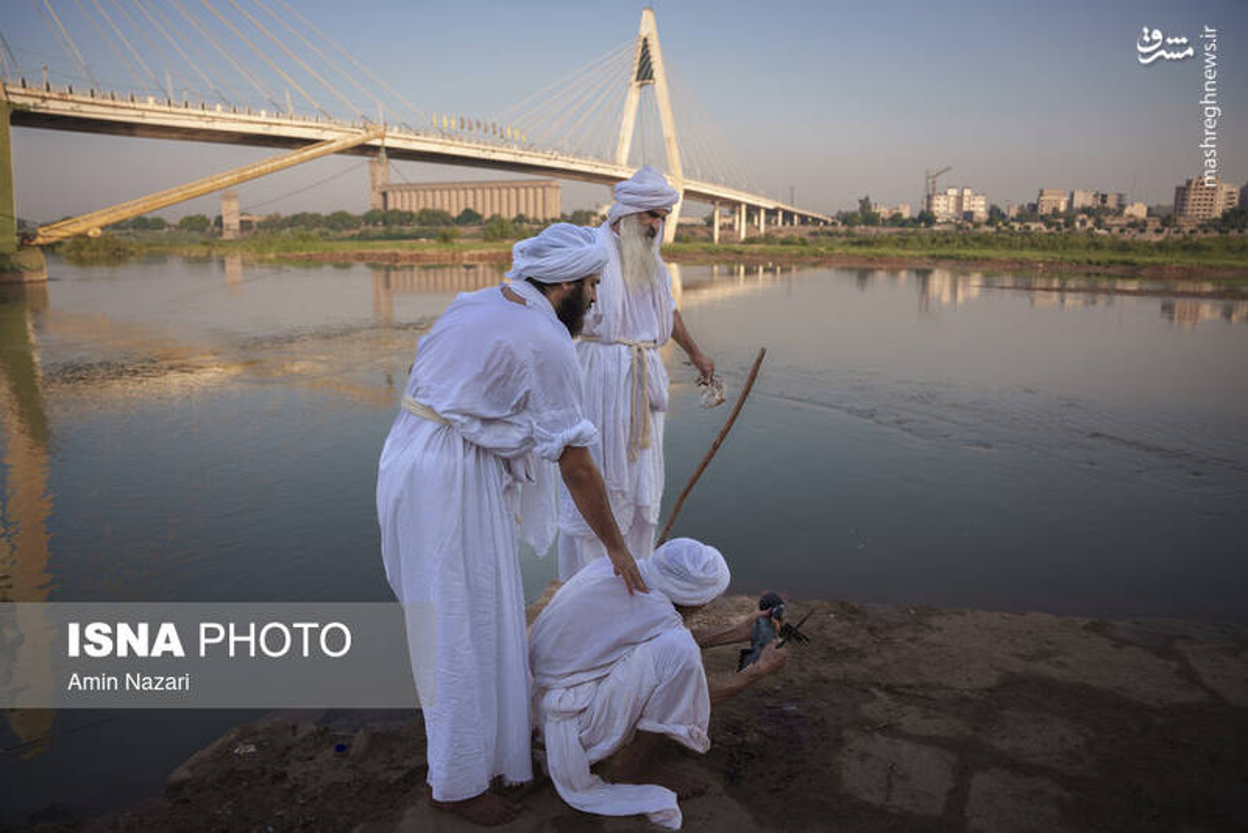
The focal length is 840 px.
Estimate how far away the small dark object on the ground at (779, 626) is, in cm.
237.7
